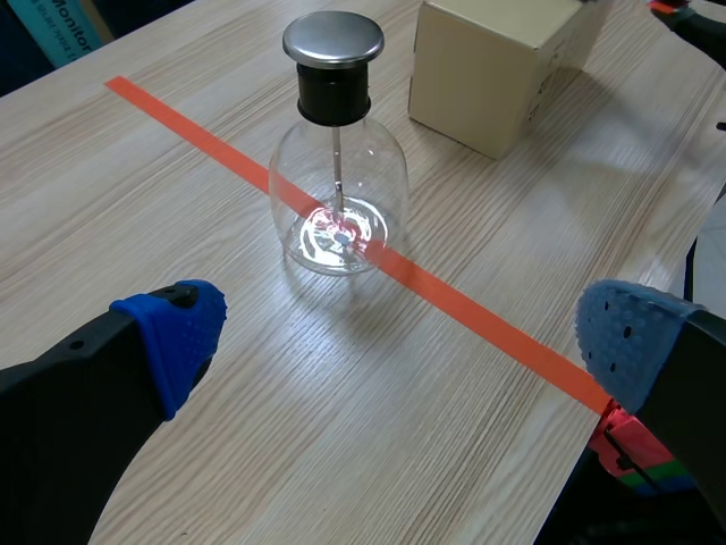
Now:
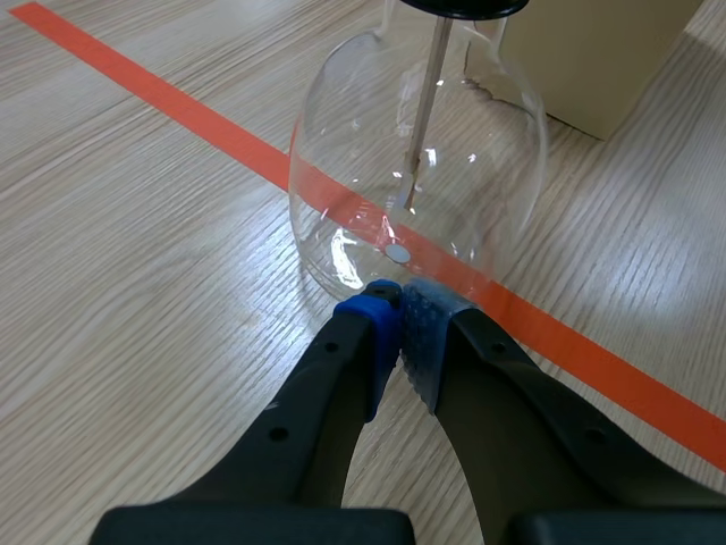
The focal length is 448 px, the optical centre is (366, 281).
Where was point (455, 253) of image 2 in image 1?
[379, 238]
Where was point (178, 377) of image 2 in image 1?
hidden
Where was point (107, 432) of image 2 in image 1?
hidden
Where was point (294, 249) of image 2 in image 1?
[278, 238]
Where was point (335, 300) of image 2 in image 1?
[301, 266]
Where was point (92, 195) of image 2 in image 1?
[162, 206]
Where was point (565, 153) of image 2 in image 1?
[467, 171]
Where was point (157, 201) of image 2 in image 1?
[200, 209]
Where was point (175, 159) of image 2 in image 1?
[211, 182]
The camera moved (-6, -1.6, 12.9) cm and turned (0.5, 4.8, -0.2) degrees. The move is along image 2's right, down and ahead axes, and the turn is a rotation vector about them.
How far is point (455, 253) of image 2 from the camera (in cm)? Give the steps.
Match in image 1: (379, 238)
Lens distortion: small
Without the rotation = (379, 238) rotated by (-0.5, -4.8, 0.2) degrees = (342, 242)
Shift in x = 342 - 455 = -113 px
Pixels from centre = 342 - 366 = -24 px
Depth = (focal length · move right - pixels from centre · move ahead) / shift = (448 · (-6) - (-24) · 12.9) / (-113) = (-2688 - (-309.6)) / (-113) = -2378.4 / (-113) = 21.0 cm
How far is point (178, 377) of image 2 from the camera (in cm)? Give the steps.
Match in image 1: hidden, so can't triangulate
Estimated depth ≈ 17.0 cm
